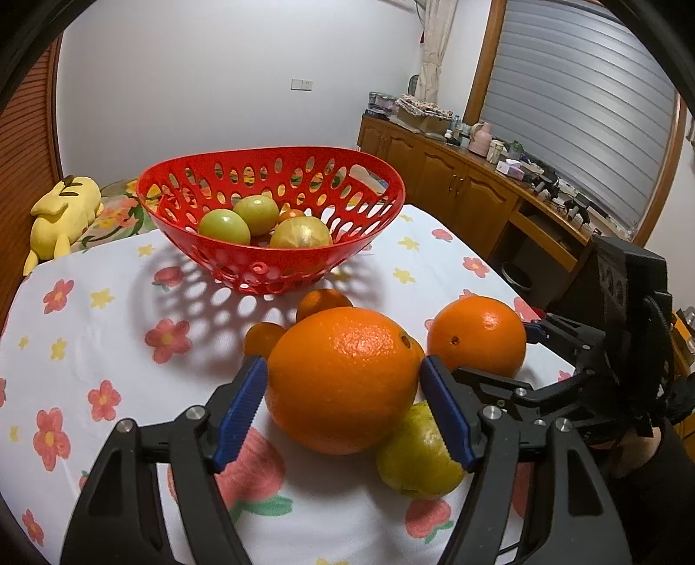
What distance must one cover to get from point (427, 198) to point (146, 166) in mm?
2029

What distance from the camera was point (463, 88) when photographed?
142.6 centimetres

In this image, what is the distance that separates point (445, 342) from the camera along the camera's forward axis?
0.539ft

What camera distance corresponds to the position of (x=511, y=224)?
46.19 inches

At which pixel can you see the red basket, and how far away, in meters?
(269, 265), 0.162 meters

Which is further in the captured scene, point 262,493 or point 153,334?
point 153,334

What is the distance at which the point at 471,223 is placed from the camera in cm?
135.4

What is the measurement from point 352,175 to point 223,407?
289 mm

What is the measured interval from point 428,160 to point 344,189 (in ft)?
4.881

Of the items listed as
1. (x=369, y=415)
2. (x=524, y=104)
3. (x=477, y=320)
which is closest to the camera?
(x=369, y=415)

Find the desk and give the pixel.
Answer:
[109, 348]

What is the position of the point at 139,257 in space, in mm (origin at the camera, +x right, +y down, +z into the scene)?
(-234, -36, 234)

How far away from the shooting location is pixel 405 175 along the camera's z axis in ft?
5.629

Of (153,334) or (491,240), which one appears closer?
(153,334)

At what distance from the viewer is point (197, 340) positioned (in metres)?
0.187

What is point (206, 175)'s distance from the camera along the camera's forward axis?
25.9cm

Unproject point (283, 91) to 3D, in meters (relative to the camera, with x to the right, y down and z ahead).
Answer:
(-0.459, -1.451, 1.542)

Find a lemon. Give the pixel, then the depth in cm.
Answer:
(417, 456), 11.0 cm

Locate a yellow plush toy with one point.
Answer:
(65, 213)

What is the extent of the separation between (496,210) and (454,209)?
0.967ft

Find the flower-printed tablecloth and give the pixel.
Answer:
(109, 322)

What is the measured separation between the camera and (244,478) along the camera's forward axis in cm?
12.3
